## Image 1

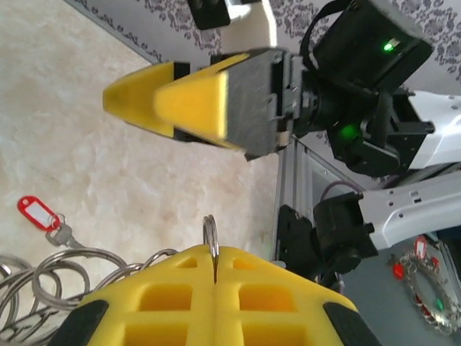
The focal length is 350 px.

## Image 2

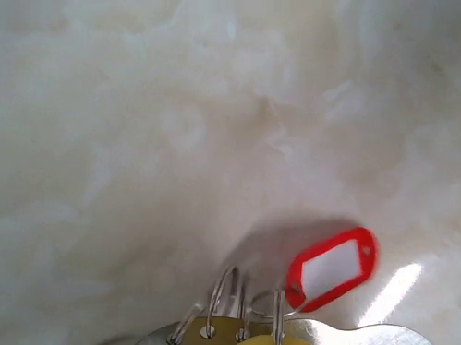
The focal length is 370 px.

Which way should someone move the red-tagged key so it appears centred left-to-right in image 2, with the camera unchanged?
left

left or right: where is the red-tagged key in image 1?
left

